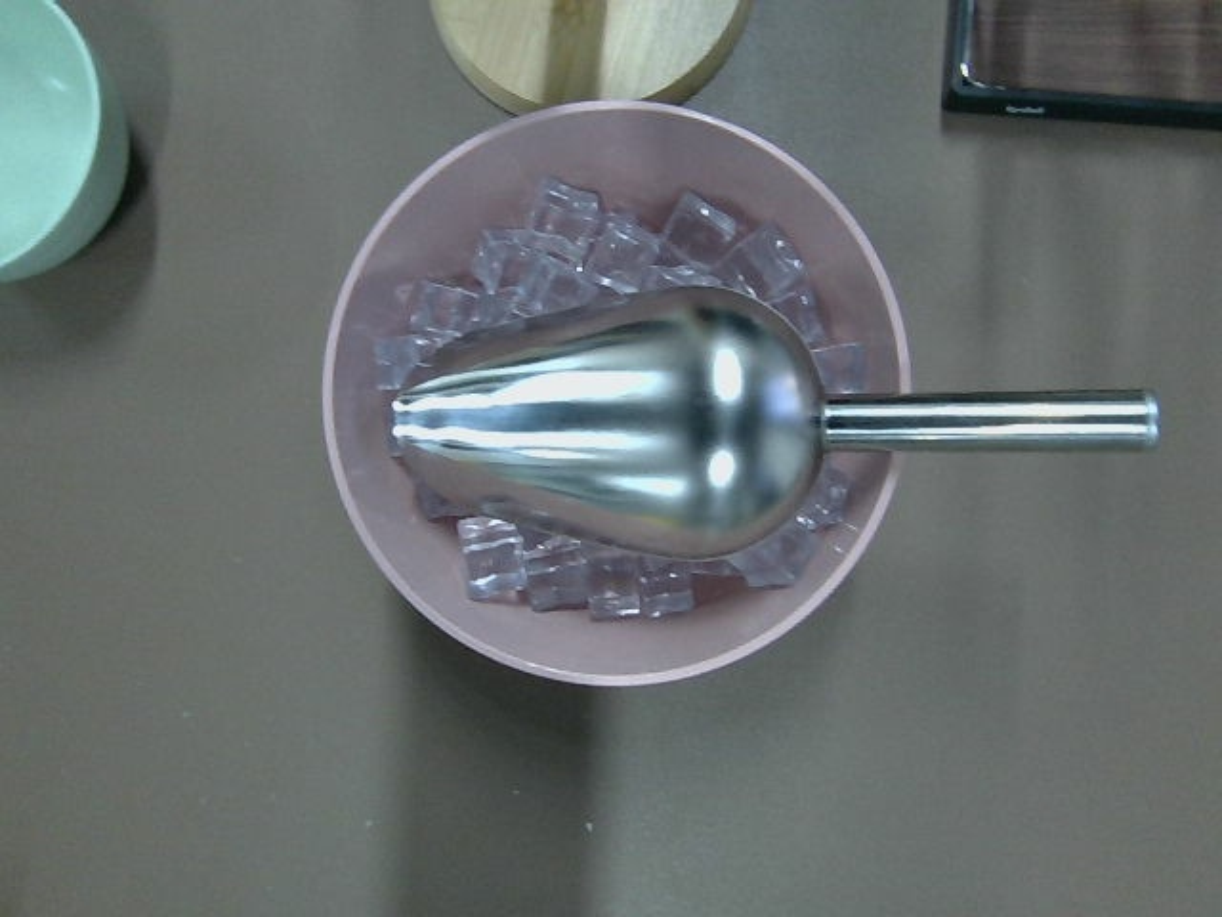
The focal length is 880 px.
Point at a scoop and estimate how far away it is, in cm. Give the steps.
Position in the image: (663, 421)
Edge pixels: (747, 297), (795, 511)
Apparent size = √((795 - 747)² + (511 - 297)²) = 219 px
Real size ≈ 7.2 cm
Distance = focal length × real size / apparent size = 880 × 7.2 / 219 = 28.9 cm
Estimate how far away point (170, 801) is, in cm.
39.8
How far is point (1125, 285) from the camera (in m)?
0.38
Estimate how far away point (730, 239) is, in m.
0.34
